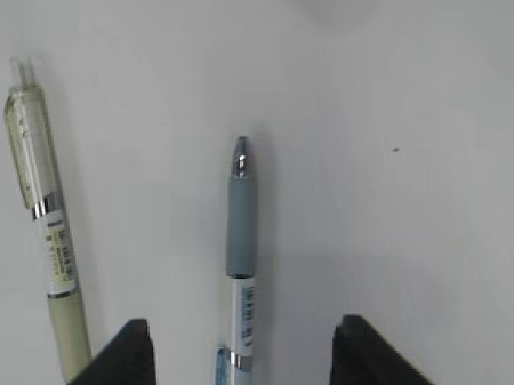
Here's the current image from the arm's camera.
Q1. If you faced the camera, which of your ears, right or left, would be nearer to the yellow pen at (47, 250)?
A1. right

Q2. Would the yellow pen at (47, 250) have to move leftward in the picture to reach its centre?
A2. no

